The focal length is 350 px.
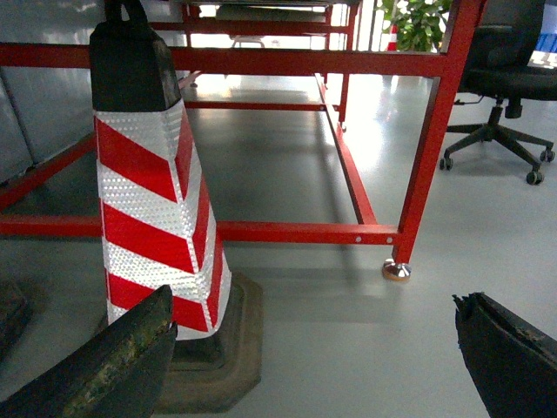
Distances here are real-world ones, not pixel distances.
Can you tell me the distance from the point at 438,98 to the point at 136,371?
0.75 meters

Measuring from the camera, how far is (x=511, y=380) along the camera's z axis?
0.08 m

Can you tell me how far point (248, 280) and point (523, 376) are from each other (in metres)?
0.91

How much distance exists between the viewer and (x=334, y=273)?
1.03 metres

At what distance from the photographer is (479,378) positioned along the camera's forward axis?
9.0 centimetres

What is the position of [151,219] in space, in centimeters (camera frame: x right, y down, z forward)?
(-20.4, 0.3, 53.6)

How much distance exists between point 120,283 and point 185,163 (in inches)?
8.82

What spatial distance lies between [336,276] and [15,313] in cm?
79.4

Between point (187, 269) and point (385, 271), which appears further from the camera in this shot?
point (385, 271)

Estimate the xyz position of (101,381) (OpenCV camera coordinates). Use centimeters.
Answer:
(-3.4, 3.1, 6.5)

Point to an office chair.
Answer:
[505, 78]

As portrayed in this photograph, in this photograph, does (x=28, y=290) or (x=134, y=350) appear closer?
(x=134, y=350)

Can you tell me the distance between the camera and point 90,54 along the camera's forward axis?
1.467ft

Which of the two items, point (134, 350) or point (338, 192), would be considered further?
point (338, 192)

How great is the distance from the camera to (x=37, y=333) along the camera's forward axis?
0.80 meters

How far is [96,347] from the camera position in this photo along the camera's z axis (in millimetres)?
74

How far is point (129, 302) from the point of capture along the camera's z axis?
0.58 meters

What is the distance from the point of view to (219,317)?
638 millimetres
